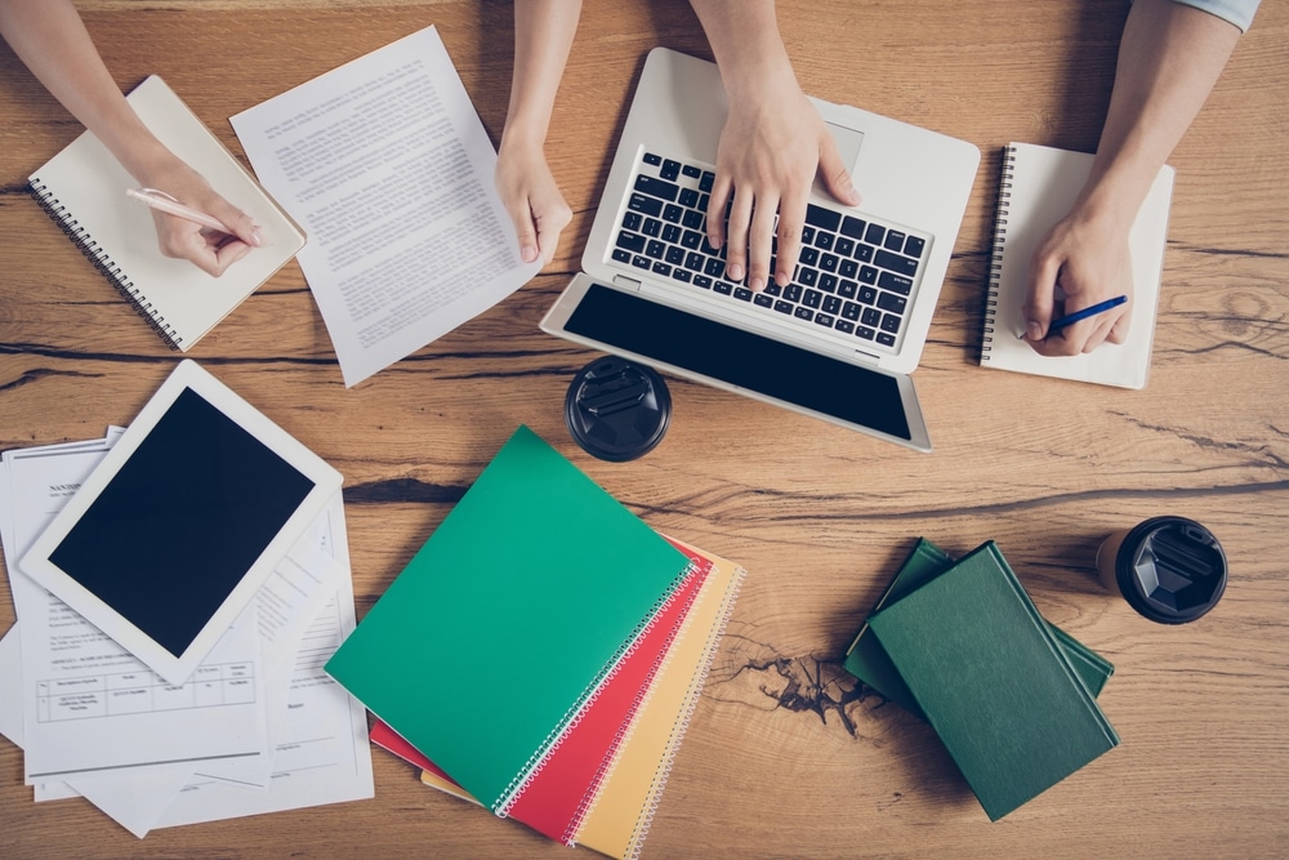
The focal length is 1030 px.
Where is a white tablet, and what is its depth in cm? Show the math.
Pixel: (182, 522)
Edge pixels: (94, 623), (267, 419)
Apparent size = √((267 - 94)² + (623 - 419)²) = 267 px
Actual size ≈ 24.9 cm
Distance from the camera = focal length × actual size / apparent size = 1030 × 24.9 / 267 = 96.1 cm
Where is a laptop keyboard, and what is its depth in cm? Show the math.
Pixel: (824, 276)
Edge pixels: (623, 214), (909, 297)
Apparent size = √((909 - 623)² + (297 - 214)²) = 298 px
Actual size ≈ 27.4 cm
Distance from the camera = focal length × actual size / apparent size = 1030 × 27.4 / 298 = 94.7 cm
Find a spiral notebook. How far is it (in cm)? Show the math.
Pixel: (133, 230)
Edge pixels: (74, 142), (246, 297)
Apparent size = √((246 - 74)² + (297 - 142)²) = 232 px
Actual size ≈ 22.0 cm
Distance from the camera = focal length × actual size / apparent size = 1030 × 22.0 / 232 = 97.7 cm
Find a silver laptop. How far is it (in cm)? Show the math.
Pixel: (832, 280)
Edge pixels: (596, 218), (936, 299)
Apparent size = √((936 - 596)² + (299 - 218)²) = 350 px
Actual size ≈ 32.1 cm
Distance from the camera = focal length × actual size / apparent size = 1030 × 32.1 / 350 = 94.5 cm
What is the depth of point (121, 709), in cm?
96.1
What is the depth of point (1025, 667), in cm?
91.6
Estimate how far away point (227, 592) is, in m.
0.957
